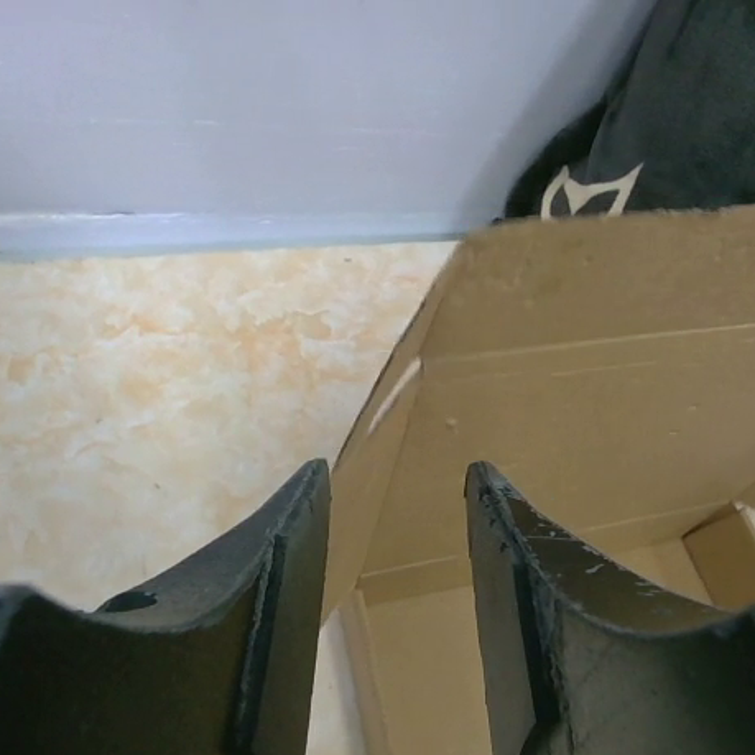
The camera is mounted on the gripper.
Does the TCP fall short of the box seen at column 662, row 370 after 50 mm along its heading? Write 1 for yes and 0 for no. 1
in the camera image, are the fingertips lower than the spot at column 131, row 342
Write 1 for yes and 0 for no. 1
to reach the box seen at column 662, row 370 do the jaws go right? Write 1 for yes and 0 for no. 1
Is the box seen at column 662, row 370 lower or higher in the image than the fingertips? higher
